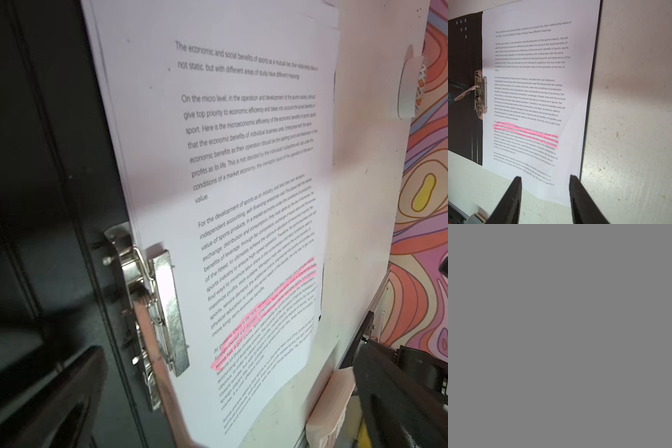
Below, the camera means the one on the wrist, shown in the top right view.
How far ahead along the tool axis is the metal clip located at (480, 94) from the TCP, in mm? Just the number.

197

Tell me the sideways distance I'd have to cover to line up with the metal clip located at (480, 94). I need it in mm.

133 left

